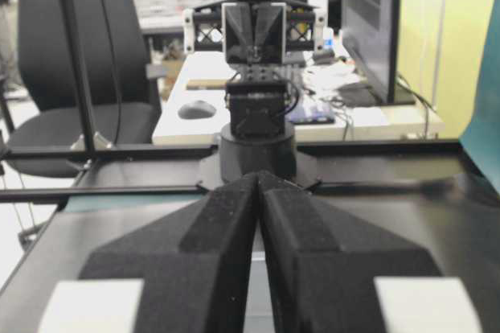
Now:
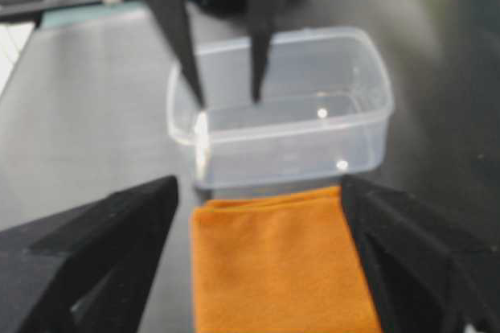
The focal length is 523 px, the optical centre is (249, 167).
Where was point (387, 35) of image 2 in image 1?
hidden
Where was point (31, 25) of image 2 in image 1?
[55, 207]
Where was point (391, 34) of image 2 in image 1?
hidden
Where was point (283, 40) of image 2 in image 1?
hidden
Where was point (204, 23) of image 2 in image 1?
hidden
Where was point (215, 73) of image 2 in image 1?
hidden
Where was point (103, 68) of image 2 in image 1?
hidden
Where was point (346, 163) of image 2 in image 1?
out of view
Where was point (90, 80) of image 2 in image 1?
hidden
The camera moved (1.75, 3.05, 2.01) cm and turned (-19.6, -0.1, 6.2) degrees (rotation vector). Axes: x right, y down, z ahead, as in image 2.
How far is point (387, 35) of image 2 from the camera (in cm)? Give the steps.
Match in image 1: hidden, so can't triangulate
Estimated depth ≈ 70.7 cm
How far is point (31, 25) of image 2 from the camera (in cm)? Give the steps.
Match in image 1: (55, 207)
Lens distortion: small
Corrected for the turn = (55, 207) rotated by (19.6, 0.1, -6.2) degrees = (47, 47)
Disparity in y = 47 − 25 = 22 px
Pixels from centre = 47 − 167 = -120 px
Depth = (focal length × move down − pixels from centre × move ahead) / disparity = (523 × 3.05 − (-120) × 2.01) / 22 = (1595.15 − (-241.2)) / 22 = 1836.35 / 22 = 83.5 cm
